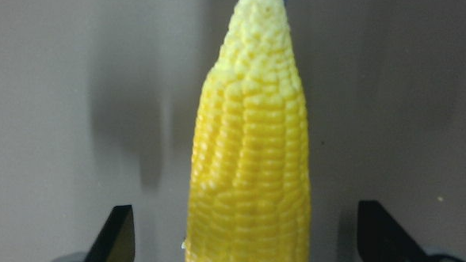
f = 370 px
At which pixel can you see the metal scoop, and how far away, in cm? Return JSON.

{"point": null, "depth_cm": null}

